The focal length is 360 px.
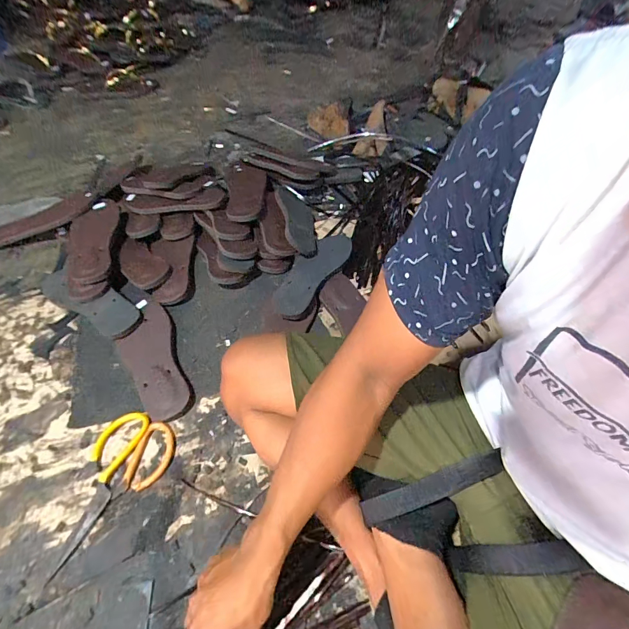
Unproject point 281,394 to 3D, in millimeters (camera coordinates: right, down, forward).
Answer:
(-42, 101, 462)

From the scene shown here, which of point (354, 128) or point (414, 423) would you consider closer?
point (414, 423)

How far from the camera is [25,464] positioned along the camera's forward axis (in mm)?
531

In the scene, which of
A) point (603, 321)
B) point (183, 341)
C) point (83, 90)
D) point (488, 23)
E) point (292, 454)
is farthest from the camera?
point (83, 90)

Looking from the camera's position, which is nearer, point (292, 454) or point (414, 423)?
point (292, 454)

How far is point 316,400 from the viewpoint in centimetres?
35.2

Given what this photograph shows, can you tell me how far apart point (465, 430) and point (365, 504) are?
14.3 cm

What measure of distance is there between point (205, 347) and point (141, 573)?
0.325 meters

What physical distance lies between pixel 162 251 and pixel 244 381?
1.293 ft

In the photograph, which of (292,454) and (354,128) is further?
(354,128)

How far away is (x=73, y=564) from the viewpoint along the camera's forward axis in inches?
18.15

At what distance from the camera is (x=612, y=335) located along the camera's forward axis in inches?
7.38

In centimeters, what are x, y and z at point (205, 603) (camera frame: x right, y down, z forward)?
(-10.9, 28.9, 36.4)

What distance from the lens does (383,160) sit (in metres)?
0.926

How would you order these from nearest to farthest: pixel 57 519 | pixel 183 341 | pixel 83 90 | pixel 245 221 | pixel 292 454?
pixel 292 454, pixel 57 519, pixel 183 341, pixel 245 221, pixel 83 90

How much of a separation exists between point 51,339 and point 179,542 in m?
0.418

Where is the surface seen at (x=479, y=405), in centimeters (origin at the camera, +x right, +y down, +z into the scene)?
(19.1, 10.5, 42.2)

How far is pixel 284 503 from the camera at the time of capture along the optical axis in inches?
14.37

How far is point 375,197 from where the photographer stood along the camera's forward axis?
0.852m

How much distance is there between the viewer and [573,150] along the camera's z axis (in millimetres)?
180

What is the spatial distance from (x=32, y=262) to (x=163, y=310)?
34.3cm

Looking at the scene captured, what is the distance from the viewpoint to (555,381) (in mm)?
233

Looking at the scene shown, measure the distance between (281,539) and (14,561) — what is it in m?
0.373
